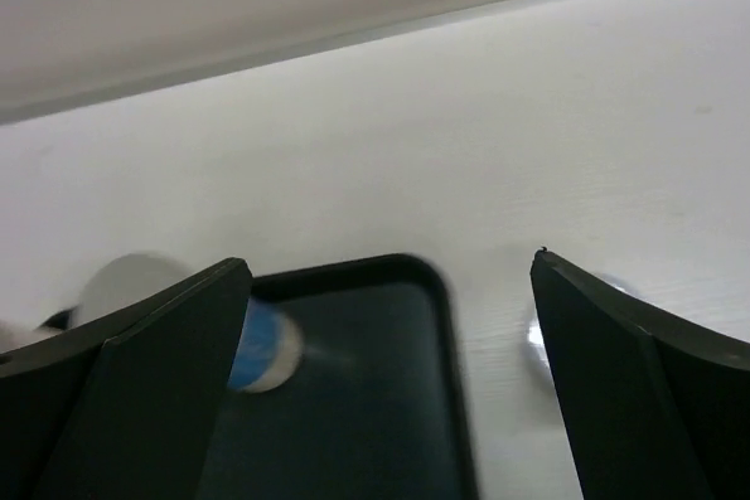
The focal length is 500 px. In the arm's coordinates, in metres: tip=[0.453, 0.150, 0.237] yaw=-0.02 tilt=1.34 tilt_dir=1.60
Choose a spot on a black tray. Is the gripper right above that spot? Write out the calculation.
Black tray: pixel (368, 423)
Going straight down, the gripper lands at: (468, 368)
Error right in the picture ≈ -0.069 m
Error up in the picture ≈ -0.033 m
Picture right, in the arm's axes = (cos(yaw), sin(yaw)) = (cos(-0.02), sin(-0.02)) = (1.000, -0.020)
Picture up, in the arm's axes = (-sin(yaw), cos(yaw)) = (0.020, 1.000)
Move = error right × picture right + error up × picture up = -0.069 × (1.000, -0.020) + (-0.033) × (0.020, 1.000) = (-0.070, -0.032) m
New position = tip + move = (0.453, 0.150) + (-0.070, -0.032) = (0.383, 0.118) m
Distance to move = √((-0.070)² + (-0.032)²) = 0.077 m
Lined up (within 0.02 m)? 0.077 ≥ 0.02, so no
